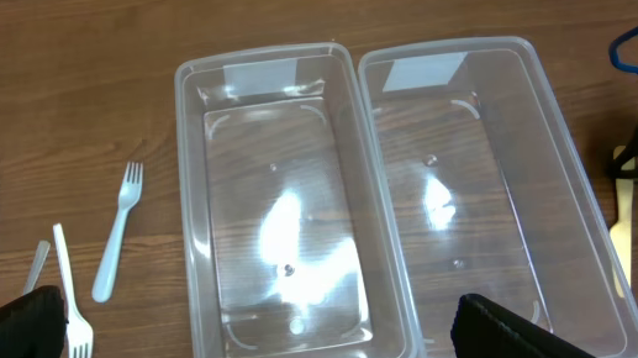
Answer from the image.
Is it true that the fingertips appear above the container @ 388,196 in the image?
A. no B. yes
A
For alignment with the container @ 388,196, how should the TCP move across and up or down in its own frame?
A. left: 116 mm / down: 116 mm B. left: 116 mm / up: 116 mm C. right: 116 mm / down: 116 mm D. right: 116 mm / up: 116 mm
C
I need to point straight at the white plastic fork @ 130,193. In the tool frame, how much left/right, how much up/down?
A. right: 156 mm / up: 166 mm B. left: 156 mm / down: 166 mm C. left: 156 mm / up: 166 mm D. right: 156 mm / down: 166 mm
B
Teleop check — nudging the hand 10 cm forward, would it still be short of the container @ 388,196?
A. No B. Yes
B
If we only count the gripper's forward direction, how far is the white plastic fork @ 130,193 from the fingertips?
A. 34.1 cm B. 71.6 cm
A
